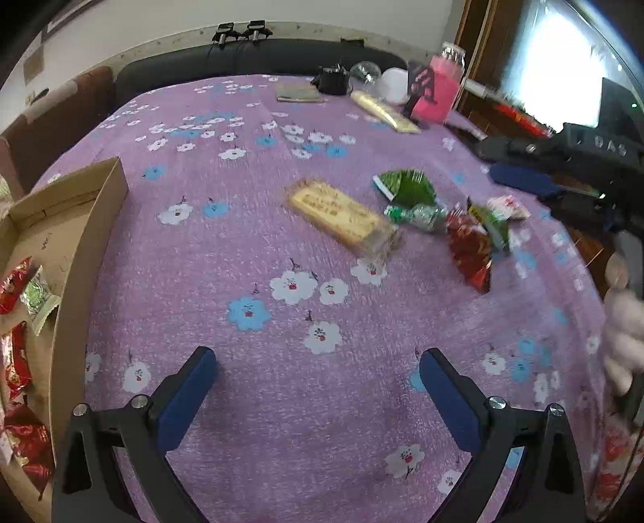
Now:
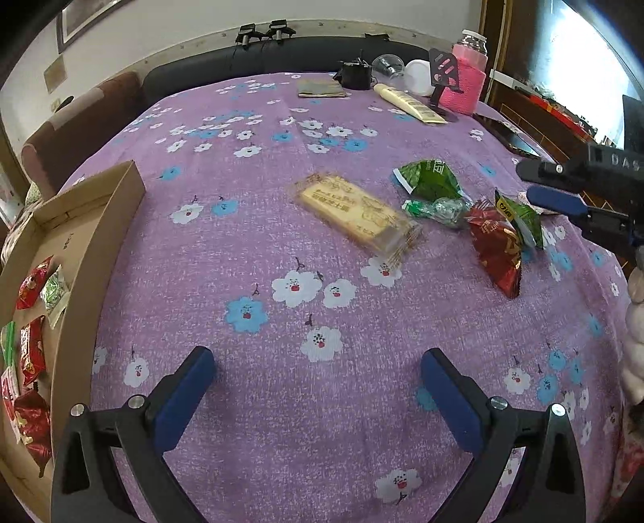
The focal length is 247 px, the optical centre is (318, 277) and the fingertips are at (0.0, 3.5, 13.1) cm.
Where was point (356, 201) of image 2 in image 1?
[342, 207]
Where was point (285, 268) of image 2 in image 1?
[281, 269]
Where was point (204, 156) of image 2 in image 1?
[188, 156]
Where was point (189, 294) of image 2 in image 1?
[187, 295]
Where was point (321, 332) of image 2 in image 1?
[321, 327]
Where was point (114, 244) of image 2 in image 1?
[101, 245]
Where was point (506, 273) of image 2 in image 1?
[478, 271]
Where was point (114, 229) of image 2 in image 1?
[100, 229]
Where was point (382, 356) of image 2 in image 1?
[377, 346]
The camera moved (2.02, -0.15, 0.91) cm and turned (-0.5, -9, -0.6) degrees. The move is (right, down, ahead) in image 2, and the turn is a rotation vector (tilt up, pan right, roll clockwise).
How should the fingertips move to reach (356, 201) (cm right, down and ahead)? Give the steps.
Match in image 1: (342, 207)
Lens distortion: small
Without the rotation = (342, 207) rotated by (0.5, 9, 0.6) degrees = (383, 203)
Parallax in x = 383 - 356 = 27 px
Pixels from centre = 383 - 318 = 65 px
Depth = (focal length × move right - pixels from centre × move ahead) / parallax = (247 × 2.02 - 65 × 0.91) / 27 = (498.94 - 59.15) / 27 = 439.79 / 27 = 16.3 cm
Right of the camera ≈ 2.6 cm
Down from the camera ≈ -5.2 cm
Offset = (right, down, depth) - fingertips = (2.6, -5.2, 16.3) - (0.0, 3.5, 13.1) = (2.6, -8.7, 3.2) cm
Between the fingers? no
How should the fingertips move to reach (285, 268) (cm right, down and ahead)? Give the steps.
Match in image 1: (281, 269)
Lens distortion: small
Without the rotation = (281, 269) rotated by (0.5, 9, 0.6) degrees = (320, 267)
Parallax in x = 320 - 285 = 35 px
Pixels from centre = 320 - 318 = 2 px
Depth = (focal length × move right - pixels from centre × move ahead) / parallax = (247 × 2.02 - 2 × 0.91) / 35 = (498.94 - 1.82) / 35 = 497.12 / 35 = 14.2 cm
Right of the camera = (x - centre x) × depth / focal length = (285 - 318) × 14.2 / 247 = -1.9 cm
Down from the camera = (y - centre y) × depth / focal length = (268 - 277) × 14.2 / 247 = -0.5 cm
Offset = (right, down, depth) - fingertips = (-1.9, -0.5, 14.2) - (0.0, 3.5, 13.1) = (-1.9, -4.0, 1.1) cm
Between the fingers? no
